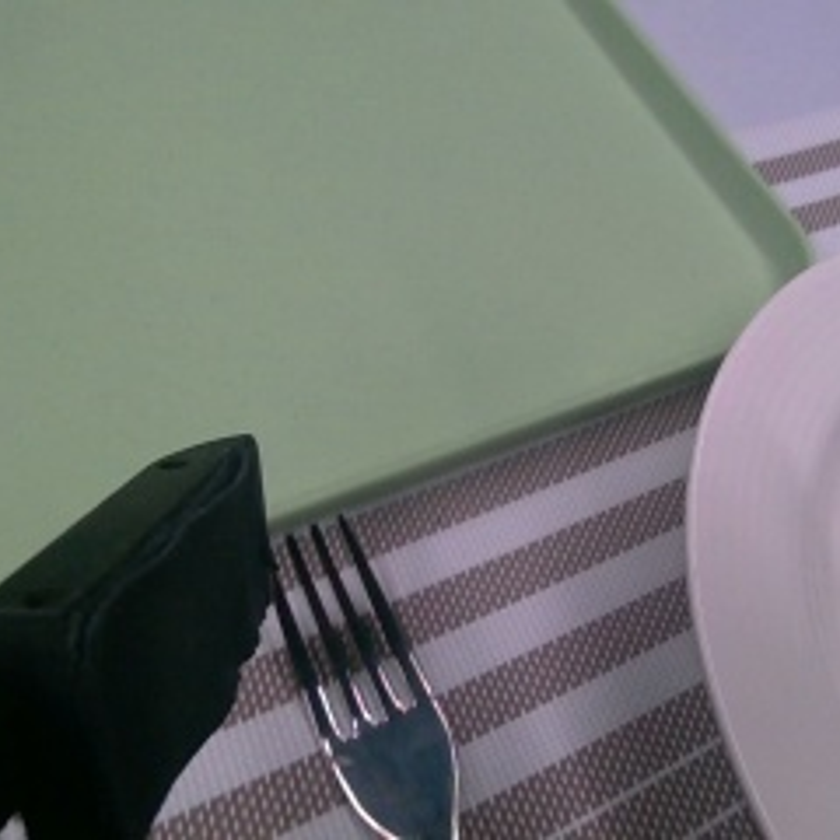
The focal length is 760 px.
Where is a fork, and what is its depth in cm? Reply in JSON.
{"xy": [390, 747], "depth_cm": 15.3}
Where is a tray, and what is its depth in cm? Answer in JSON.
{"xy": [365, 232], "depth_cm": 22.1}
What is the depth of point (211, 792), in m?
0.145
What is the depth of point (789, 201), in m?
0.257
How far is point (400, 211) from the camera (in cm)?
22.6
